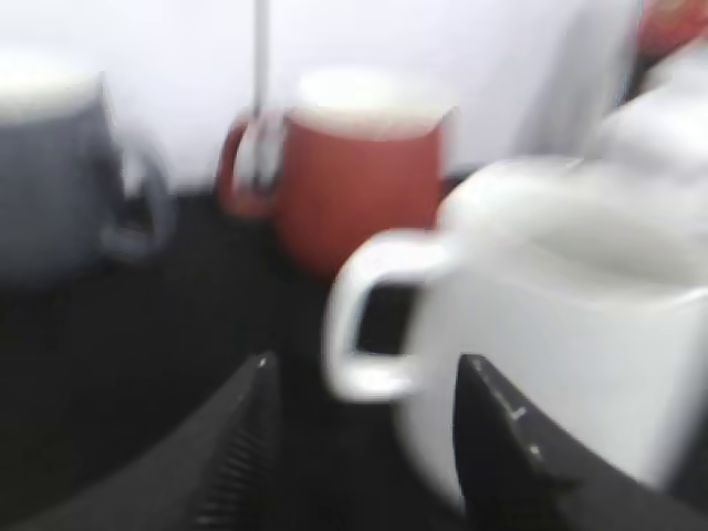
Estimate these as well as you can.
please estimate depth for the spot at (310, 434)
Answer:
The camera is 190 mm from the spot at (310, 434).
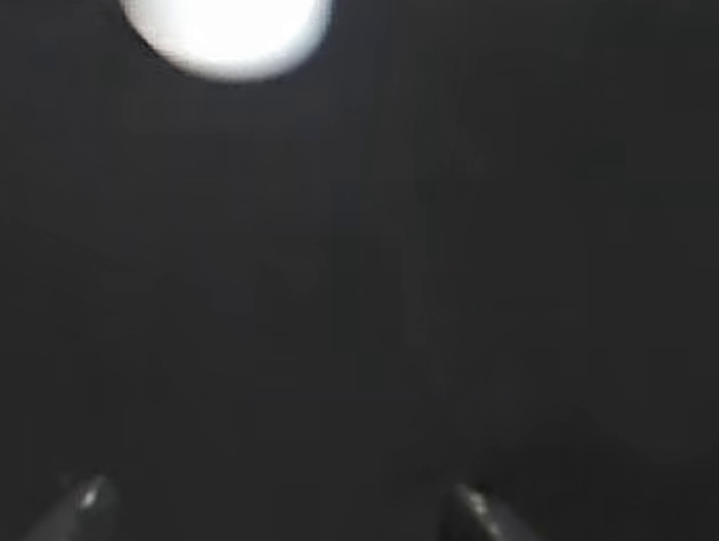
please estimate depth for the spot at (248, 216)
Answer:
The camera is 394 mm from the spot at (248, 216).
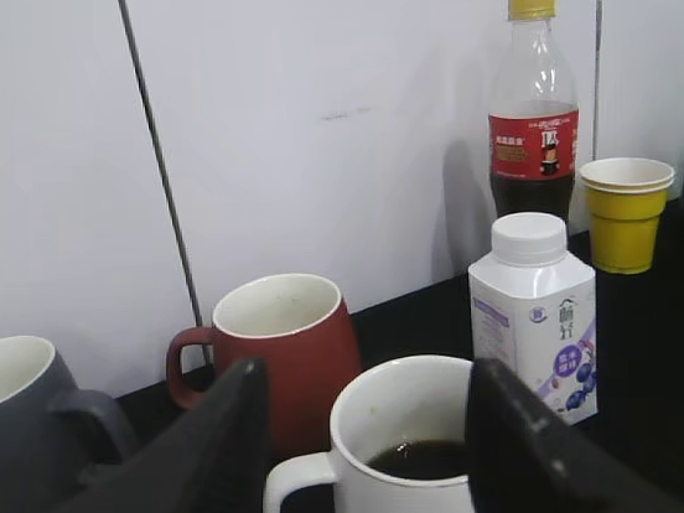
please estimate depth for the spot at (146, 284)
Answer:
The camera is 424 mm from the spot at (146, 284).
